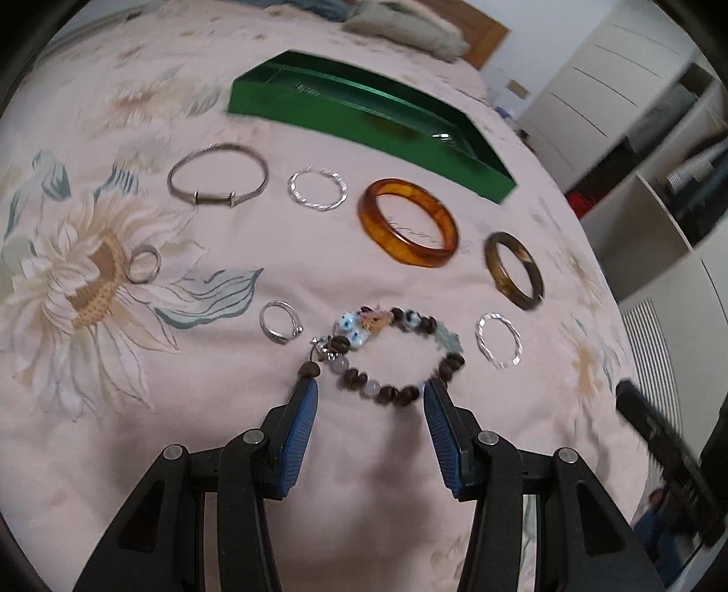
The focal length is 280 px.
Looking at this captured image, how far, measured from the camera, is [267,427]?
0.267 ft

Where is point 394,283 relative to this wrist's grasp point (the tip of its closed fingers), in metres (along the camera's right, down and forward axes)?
(0.014, -0.049, 0.028)

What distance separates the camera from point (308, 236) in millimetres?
149

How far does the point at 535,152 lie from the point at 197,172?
73.09 inches

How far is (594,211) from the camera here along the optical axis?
99.7 cm

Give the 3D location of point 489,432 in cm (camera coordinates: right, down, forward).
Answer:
(3.9, 4.1, 8.1)

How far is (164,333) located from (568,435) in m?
0.264

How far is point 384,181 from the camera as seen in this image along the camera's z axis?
0.619ft

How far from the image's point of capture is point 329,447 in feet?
0.341

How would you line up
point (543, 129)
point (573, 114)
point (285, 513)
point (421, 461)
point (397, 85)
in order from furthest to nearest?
point (543, 129) > point (573, 114) > point (397, 85) > point (421, 461) > point (285, 513)

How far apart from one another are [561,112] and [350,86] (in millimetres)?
1679

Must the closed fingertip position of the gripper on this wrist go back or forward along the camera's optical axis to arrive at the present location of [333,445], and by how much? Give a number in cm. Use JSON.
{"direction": "back", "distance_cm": 2.5}

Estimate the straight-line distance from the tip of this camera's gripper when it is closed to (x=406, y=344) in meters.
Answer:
0.028

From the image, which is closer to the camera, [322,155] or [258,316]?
[258,316]

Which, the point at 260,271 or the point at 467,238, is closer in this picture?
the point at 260,271

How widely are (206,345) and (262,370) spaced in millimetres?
26

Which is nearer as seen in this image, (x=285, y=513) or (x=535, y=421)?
(x=285, y=513)

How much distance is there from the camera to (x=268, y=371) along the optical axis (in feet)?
0.354

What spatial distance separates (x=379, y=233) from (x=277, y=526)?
0.162 meters

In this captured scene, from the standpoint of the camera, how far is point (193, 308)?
0.342 ft

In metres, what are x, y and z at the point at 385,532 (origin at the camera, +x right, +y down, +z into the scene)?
(0.006, 0.097, 0.094)

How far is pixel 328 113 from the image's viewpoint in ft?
0.631

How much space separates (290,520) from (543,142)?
76.56 inches

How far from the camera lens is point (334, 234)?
0.516 feet

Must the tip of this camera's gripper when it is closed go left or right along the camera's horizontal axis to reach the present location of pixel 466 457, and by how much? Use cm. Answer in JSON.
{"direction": "right", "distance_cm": 2.9}

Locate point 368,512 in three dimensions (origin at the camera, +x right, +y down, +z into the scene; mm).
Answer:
(-1, 85, 96)

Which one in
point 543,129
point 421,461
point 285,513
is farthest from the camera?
point 543,129
